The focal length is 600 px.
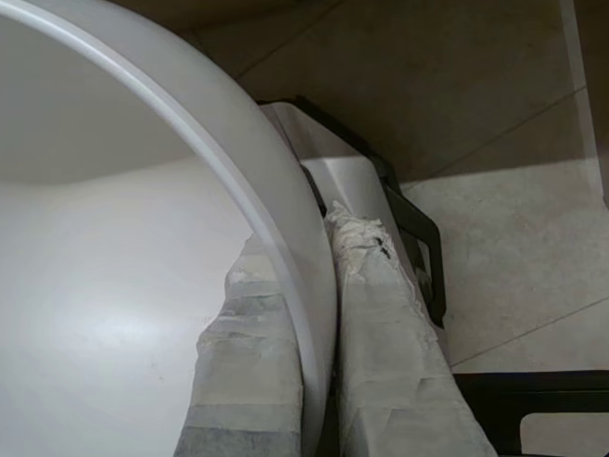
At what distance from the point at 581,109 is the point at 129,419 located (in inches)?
37.28

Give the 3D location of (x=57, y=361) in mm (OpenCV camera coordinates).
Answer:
(-91, 49, 209)

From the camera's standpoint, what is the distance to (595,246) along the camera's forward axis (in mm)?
1011

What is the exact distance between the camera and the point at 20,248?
0.20 m

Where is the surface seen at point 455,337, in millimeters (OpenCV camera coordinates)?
(277, 203, 1101)

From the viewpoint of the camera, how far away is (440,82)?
1.01 meters

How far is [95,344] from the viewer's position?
211 millimetres

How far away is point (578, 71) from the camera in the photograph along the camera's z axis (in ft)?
3.14

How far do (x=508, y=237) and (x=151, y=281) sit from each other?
0.92 meters

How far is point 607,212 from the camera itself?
0.99 metres

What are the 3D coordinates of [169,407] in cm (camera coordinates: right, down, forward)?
(-4.8, 6.3, 20.2)

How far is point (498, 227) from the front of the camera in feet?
3.41

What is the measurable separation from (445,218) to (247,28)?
47.5cm

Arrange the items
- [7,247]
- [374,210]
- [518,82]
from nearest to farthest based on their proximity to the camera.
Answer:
[7,247] → [374,210] → [518,82]

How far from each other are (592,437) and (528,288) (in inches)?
10.70

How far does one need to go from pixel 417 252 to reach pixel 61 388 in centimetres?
70.7

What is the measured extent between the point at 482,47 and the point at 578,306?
465 millimetres

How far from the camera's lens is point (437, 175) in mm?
1042

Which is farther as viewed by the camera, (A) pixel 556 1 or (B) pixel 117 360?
(A) pixel 556 1

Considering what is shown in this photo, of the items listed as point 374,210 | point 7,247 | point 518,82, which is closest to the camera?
point 7,247

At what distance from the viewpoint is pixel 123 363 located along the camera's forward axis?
8.23 inches

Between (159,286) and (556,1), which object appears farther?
(556,1)
